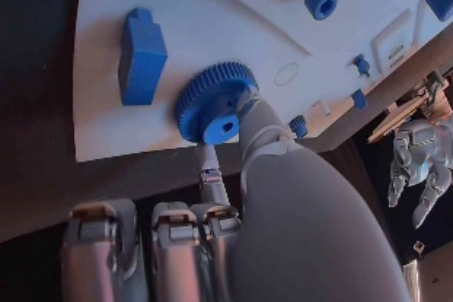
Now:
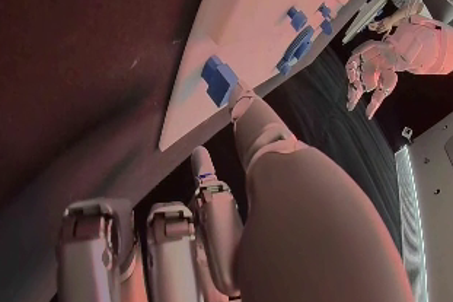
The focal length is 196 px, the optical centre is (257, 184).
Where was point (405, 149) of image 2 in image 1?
[415, 264]
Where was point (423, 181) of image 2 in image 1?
out of view
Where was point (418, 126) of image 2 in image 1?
[431, 243]
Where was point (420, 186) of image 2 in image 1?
out of view
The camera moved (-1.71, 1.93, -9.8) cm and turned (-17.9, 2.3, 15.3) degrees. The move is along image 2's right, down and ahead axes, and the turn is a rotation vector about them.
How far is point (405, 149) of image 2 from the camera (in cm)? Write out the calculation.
Match in image 1: (415, 264)
Lens distortion: too large to triangulate
Depth by eye ≈ 256.5 cm
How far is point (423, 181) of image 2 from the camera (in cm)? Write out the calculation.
Match in image 1: out of view, so can't triangulate
Depth by eye ≈ 197.8 cm
